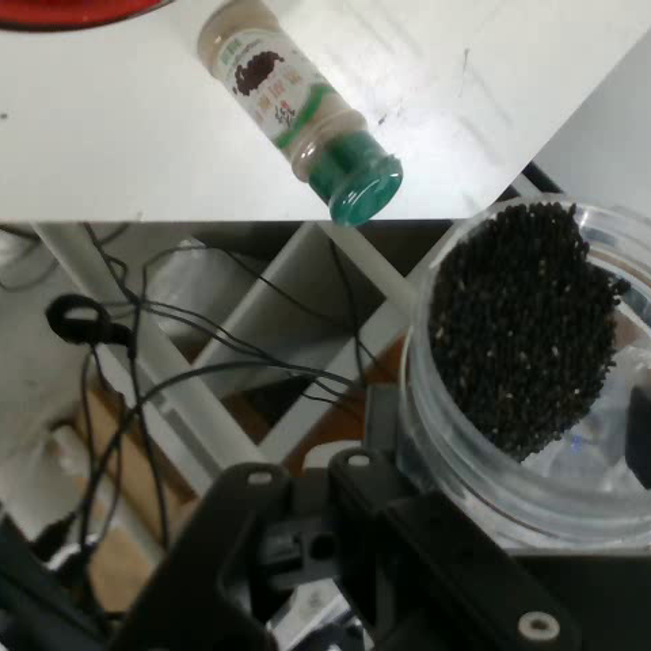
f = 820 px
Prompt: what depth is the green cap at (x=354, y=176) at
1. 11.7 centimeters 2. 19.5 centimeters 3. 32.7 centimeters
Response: 3

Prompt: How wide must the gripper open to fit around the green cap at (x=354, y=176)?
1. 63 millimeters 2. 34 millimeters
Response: 2

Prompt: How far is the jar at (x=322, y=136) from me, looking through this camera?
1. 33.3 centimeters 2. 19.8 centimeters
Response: 1

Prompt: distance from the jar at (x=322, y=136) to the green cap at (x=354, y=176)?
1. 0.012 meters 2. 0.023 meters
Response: 2

